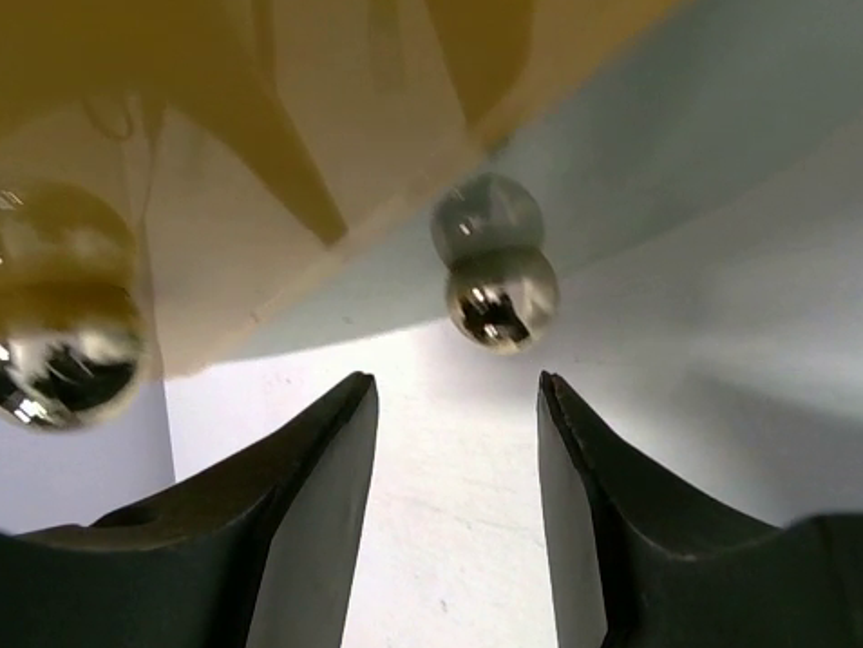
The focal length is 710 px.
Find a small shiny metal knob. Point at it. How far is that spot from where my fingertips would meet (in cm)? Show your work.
Where the fingertips would meet: at (457, 392), depth ≈ 14.9 cm
Small shiny metal knob: at (500, 292), depth ≈ 14.2 cm
Forward = object depth − fingertip depth = 14.2 − 14.9 = -0.7 cm
Right of the fingertips ≈ 0.9 cm
Down from the fingertips ≈ -2.1 cm
Total distance = √(forward² + right² + down²) = √((-0.7)² + 0.9² + (-2.1)²) = 2.4 cm
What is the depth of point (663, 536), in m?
0.07
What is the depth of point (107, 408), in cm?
10.5
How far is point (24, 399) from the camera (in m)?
0.10
